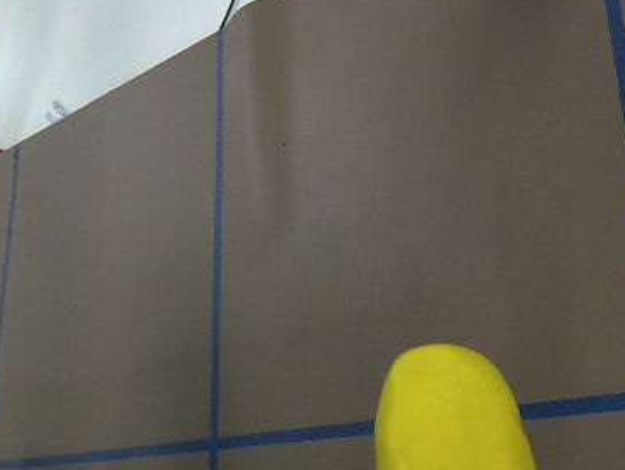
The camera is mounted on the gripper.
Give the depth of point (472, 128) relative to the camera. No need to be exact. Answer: about 22 inches
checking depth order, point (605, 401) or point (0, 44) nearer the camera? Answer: point (605, 401)
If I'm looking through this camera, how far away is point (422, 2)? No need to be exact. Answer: about 25 inches
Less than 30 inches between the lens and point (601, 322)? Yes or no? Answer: yes
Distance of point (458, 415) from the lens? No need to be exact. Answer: about 7 inches
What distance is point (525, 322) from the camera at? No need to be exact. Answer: about 20 inches
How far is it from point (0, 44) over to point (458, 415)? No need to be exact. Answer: about 58 inches
